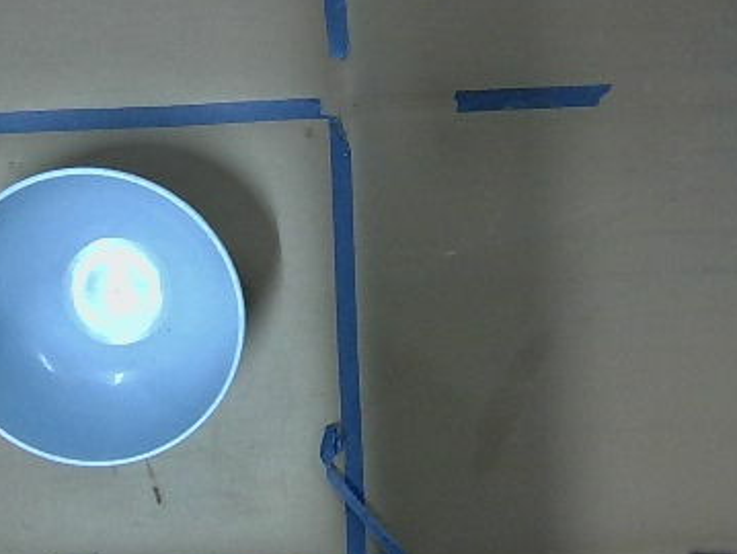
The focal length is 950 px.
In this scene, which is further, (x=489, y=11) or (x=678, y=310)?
(x=678, y=310)

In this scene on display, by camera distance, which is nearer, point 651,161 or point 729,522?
point 651,161

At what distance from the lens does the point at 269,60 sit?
445 millimetres

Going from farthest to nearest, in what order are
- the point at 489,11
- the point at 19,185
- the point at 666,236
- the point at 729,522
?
the point at 729,522, the point at 666,236, the point at 489,11, the point at 19,185

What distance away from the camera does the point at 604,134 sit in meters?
0.460

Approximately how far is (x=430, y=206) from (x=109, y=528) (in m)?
0.238

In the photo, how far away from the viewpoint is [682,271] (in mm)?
478

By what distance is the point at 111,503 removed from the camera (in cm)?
49.8

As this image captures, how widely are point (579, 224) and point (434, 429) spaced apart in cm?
12.8

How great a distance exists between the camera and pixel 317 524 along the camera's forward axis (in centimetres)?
50.4

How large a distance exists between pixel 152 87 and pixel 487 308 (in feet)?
0.646

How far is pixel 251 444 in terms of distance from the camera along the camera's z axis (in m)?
0.493

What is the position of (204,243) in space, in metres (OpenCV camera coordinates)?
(-0.077, -0.016, 0.444)

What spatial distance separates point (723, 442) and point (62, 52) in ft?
1.260

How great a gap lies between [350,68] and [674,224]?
0.579 ft

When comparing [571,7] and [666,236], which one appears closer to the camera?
[571,7]

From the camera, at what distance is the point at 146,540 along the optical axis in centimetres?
50.3

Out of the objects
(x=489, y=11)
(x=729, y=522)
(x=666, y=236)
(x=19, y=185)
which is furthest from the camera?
(x=729, y=522)

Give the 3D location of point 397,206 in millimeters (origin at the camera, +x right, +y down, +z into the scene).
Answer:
(14, -35, 465)

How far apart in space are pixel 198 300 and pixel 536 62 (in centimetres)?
19.9

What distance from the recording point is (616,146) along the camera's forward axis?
1.515ft

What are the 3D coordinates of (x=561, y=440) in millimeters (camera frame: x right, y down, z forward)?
(99, 83, 498)

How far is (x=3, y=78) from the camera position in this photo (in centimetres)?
44.2
